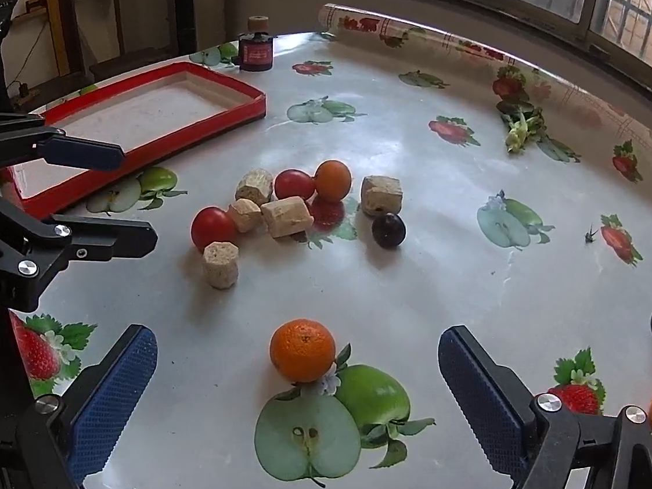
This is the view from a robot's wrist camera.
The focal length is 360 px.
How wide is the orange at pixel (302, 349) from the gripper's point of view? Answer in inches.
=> approx. 1.4 inches
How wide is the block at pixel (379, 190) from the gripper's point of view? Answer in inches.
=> approx. 1.3 inches
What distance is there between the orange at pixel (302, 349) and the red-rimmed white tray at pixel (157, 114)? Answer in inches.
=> approx. 14.6 inches
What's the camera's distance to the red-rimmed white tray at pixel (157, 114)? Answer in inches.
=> approx. 16.6 inches
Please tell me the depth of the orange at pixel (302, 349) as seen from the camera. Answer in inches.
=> approx. 7.1 inches
